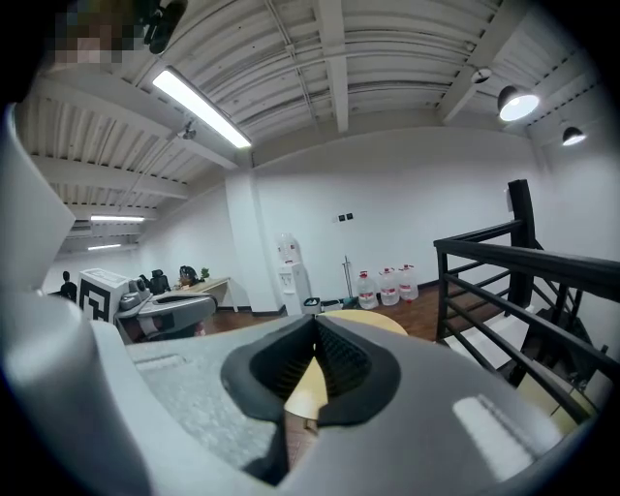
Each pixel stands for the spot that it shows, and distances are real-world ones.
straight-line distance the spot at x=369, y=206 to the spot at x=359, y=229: 0.35 meters
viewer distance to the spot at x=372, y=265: 2.06 meters
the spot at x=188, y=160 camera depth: 1.84 meters
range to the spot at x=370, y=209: 2.01 meters
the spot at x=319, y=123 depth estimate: 1.92 meters
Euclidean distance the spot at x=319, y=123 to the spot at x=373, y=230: 1.88 meters
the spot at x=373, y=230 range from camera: 2.02 meters
